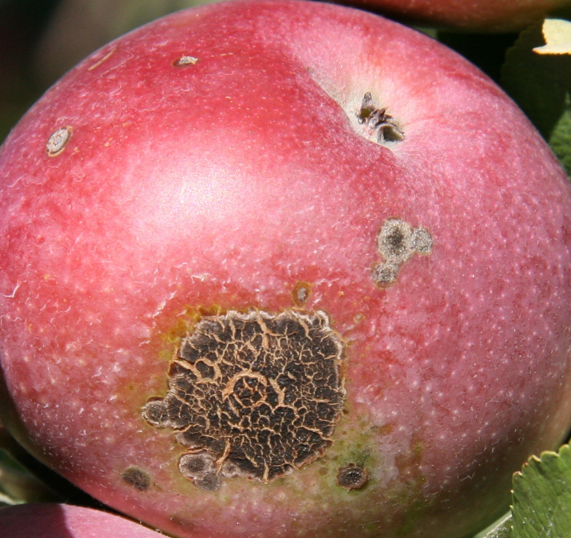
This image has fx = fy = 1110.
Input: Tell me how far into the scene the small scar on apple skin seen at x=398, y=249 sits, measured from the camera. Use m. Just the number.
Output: 0.137
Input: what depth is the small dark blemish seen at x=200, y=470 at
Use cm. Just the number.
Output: 14.2
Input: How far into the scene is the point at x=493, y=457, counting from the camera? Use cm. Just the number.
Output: 14.9
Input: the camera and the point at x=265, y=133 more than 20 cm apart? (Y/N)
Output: N
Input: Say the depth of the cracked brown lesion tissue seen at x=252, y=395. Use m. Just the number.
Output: 0.138
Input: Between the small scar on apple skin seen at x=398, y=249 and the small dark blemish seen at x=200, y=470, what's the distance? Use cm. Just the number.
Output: 3.8
